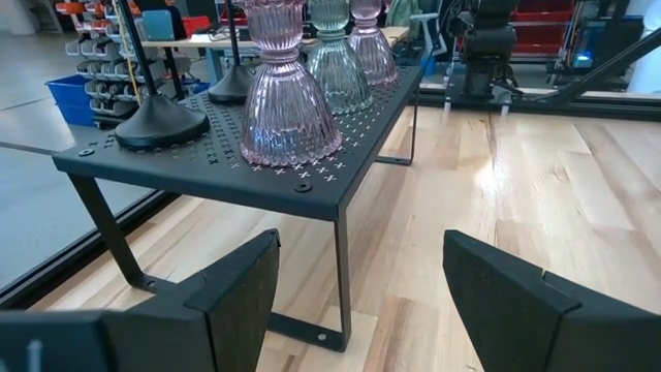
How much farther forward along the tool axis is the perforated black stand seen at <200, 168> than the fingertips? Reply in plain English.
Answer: The perforated black stand seen at <200, 168>: 0.100 m.
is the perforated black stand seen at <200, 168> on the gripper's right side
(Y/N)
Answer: N
